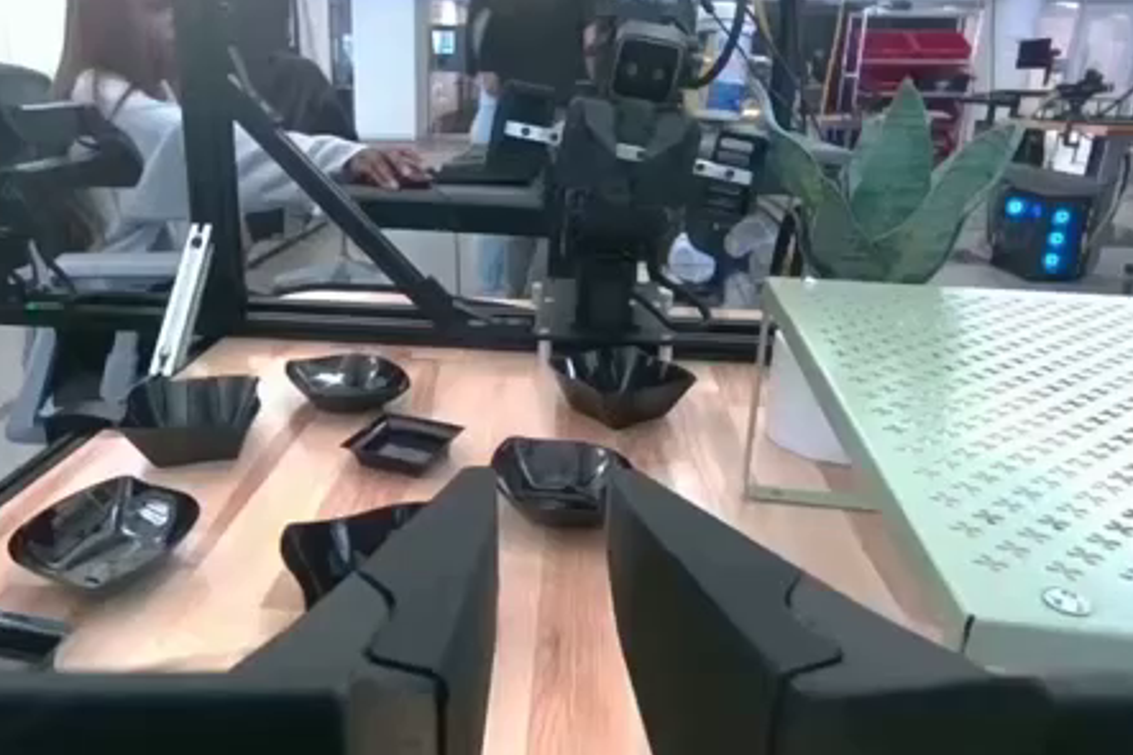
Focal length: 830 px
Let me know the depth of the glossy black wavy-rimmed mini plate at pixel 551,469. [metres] I'd say 0.493 m.
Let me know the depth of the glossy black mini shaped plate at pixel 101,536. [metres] I'd say 0.423 m.
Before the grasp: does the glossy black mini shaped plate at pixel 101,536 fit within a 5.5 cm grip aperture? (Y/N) N.
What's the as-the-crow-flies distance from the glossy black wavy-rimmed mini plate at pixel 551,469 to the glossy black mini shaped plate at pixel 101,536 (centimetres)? They're about 24.7 cm apart.
